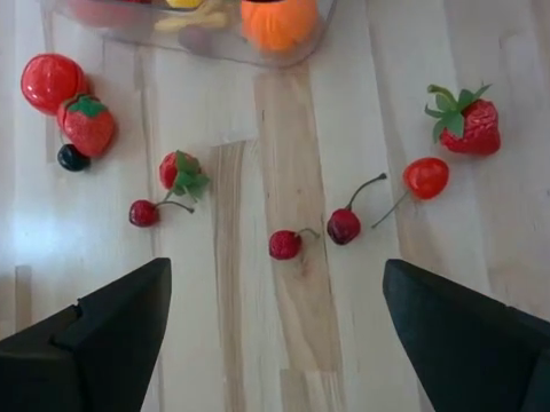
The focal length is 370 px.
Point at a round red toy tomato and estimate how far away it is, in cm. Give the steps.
Pixel: (54, 80)
Opposite edges: (25, 98), (76, 64)
Apparent size = sqrt((76 - 25)^2 + (98 - 64)^2) = 61 px
Physical size ≈ 5.2 cm
Depth = focal length * physical size / apparent size = 370 * 5.2 / 61 = 31.5 cm
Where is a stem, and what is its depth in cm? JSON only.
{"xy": [383, 176], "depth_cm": 24.2}
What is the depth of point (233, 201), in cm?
28.1
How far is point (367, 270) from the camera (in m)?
0.241
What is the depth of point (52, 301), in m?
0.341
